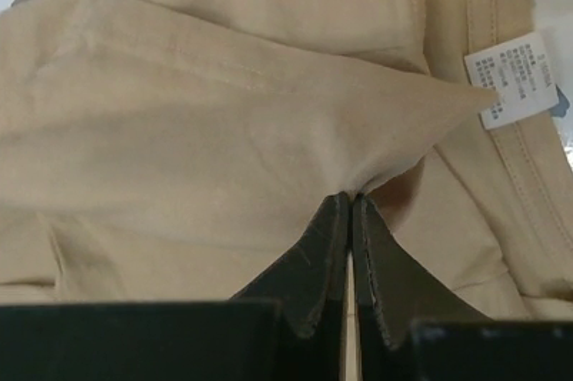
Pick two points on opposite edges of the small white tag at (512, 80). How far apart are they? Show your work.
Physical size ≈ 3.0 cm
Edge pixels: (501, 43), (523, 117)
Size in pixels = √((523 − 501)² + (117 − 43)²) = 77 px
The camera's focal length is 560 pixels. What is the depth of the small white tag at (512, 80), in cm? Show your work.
Distance = focal length × physical size / size in pixels = 560 × 3.0 / 77 = 21.8 cm
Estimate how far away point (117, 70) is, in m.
0.24
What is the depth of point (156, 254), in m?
0.28
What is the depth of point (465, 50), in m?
0.22
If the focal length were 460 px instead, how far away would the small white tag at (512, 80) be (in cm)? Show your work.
Distance = focal length × physical size / size in pixels = 460 × 3.0 / 77 = 17.9 cm
